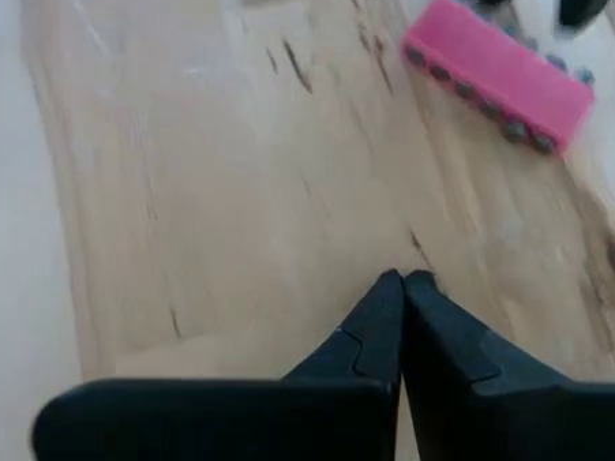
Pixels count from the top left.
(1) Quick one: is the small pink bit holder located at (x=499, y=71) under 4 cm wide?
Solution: Yep.
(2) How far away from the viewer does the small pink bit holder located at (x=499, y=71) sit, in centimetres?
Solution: 10.6 cm.
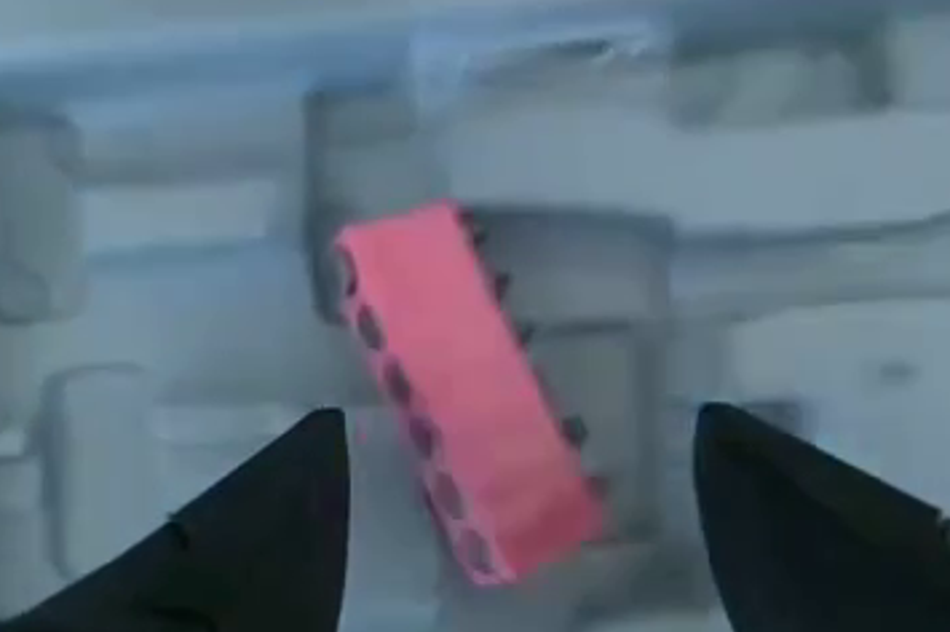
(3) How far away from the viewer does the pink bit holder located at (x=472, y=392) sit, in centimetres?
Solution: 11.0 cm.
